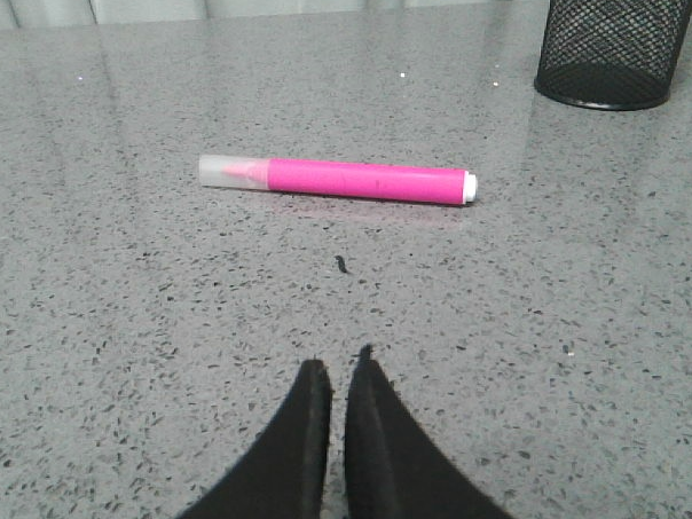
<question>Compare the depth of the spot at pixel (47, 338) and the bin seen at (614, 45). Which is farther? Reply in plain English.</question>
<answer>The more distant is the bin seen at (614, 45).</answer>
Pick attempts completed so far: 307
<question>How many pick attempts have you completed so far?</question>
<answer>307 pick attempts</answer>
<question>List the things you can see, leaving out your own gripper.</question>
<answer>Pink marker, black mesh holder</answer>
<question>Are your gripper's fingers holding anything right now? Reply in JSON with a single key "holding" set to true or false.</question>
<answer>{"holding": false}</answer>
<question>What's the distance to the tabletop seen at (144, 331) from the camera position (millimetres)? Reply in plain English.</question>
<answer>The camera is 199 mm from the tabletop seen at (144, 331).</answer>
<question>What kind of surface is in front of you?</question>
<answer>A speckled grey stone-like surface</answer>
